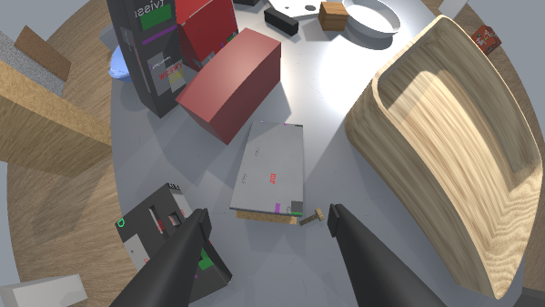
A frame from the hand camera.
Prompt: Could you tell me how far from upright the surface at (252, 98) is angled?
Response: around 0°

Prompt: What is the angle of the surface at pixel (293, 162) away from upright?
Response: around 59°

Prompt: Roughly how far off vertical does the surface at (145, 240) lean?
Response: around 90°

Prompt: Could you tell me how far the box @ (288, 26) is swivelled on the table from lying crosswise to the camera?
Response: around 44°

